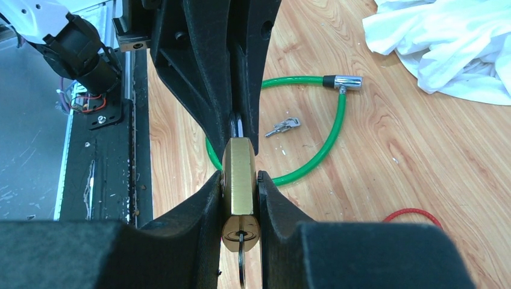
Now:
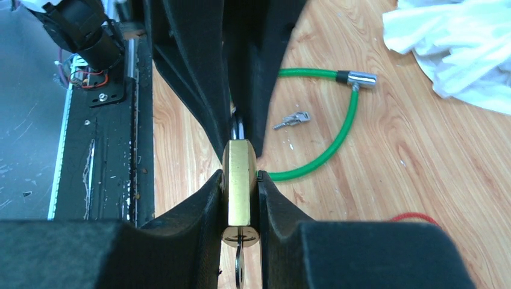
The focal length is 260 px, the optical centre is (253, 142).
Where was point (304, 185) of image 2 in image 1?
[298, 189]
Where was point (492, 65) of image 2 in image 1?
[470, 57]
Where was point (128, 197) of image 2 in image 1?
[127, 213]
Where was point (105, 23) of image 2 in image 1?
[102, 51]
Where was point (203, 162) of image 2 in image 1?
[199, 174]
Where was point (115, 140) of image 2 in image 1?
[114, 159]
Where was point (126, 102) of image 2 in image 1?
[124, 122]
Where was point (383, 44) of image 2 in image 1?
[366, 47]
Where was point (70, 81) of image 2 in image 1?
[71, 107]
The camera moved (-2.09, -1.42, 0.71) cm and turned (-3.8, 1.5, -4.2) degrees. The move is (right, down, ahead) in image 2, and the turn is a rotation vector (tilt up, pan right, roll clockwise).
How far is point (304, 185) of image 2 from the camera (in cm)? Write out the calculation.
Match in image 1: (298, 189)
Lens distortion: small
Corrected for the turn = (298, 189) rotated by (3.8, -1.5, 4.2) degrees = (288, 174)
Disparity in x = 288 − 304 = -16 px
Pixels from centre = 288 − 253 = 35 px
Depth = (focal length × move right − pixels from centre × move ahead) / disparity = (260 × (-2.09) − 35 × 0.71) / (-16) = (-543.4 − 24.85) / (-16) = -568.25 / (-16) = 35.5 cm
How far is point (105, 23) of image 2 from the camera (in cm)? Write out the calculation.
Match in image 1: (102, 51)
Lens distortion: small
Corrected for the turn = (102, 51) rotated by (3.8, -1.5, 4.2) degrees = (96, 18)
Disparity in x = 96 − 105 = -9 px, too small to triangulate
Estimated depth ≈ 52.3 cm
